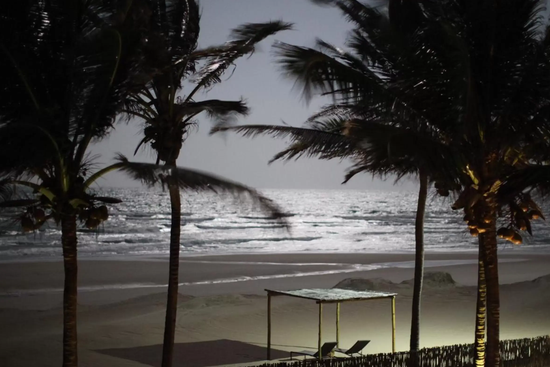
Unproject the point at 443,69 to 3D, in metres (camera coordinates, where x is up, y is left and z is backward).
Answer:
(1.52, -2.24, -8.74)

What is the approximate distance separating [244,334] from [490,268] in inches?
331

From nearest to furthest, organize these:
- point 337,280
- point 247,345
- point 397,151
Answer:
point 397,151 → point 247,345 → point 337,280

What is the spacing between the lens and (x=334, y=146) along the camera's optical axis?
937 centimetres

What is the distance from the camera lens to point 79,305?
21933 millimetres

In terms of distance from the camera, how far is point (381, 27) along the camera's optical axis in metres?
8.68

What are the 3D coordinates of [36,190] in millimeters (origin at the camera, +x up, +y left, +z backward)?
(-73, 2549, -7212)

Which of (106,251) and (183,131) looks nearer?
(183,131)

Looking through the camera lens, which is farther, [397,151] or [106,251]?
[106,251]

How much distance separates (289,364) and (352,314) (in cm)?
924

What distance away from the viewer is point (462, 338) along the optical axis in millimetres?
15217

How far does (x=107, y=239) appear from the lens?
173 ft

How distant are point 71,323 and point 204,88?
3.62 m

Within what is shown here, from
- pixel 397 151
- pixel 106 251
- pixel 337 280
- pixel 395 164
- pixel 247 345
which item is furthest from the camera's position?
pixel 106 251

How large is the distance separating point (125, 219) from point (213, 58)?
68979 millimetres

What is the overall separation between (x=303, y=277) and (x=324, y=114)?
68.0 feet

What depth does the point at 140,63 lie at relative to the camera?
7.54 meters

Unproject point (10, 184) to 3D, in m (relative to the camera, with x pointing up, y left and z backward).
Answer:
(0.00, 2.84, -7.26)

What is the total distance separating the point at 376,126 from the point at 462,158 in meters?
1.38

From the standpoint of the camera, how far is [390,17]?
9.68 m

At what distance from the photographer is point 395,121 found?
29.7ft

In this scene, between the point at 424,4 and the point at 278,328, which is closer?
the point at 424,4

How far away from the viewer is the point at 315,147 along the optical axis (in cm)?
945
